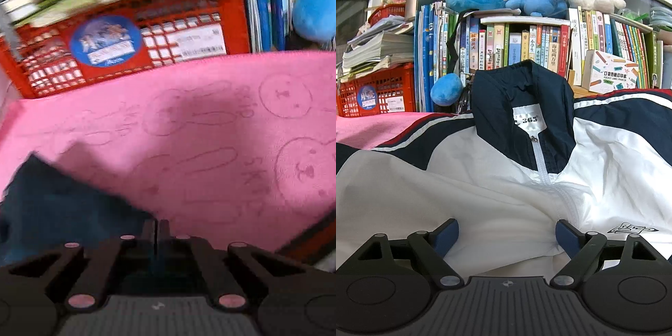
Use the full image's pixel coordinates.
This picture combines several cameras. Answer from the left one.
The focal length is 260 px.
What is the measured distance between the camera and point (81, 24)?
0.926 ft

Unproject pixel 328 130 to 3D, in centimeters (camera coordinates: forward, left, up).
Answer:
(18.1, -13.2, 3.0)

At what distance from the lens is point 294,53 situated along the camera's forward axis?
252 millimetres

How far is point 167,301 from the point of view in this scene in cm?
6.1

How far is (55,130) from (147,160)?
0.440ft

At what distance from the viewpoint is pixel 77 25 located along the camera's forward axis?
28.3 centimetres

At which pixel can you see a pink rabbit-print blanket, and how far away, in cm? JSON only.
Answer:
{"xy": [228, 134], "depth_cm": 20.6}

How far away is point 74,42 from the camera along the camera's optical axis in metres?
0.302

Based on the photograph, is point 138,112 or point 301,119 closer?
point 301,119

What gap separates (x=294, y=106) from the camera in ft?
0.676

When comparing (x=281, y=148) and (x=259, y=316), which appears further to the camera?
(x=281, y=148)

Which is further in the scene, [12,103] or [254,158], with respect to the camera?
[12,103]

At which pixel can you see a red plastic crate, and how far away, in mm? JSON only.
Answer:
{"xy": [132, 45], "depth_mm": 304}

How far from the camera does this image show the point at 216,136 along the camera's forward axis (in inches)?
8.19

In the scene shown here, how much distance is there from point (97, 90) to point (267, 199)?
238 mm

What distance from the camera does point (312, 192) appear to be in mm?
156

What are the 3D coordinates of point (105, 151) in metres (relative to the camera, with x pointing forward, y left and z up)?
(0.230, 0.057, 0.015)

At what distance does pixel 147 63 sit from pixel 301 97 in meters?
0.199

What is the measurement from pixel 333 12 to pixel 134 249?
315 millimetres
